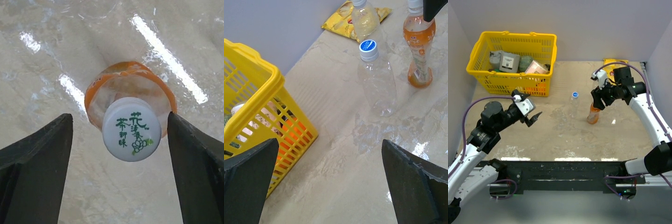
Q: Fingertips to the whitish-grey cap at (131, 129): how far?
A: approximately 3.0 centimeters
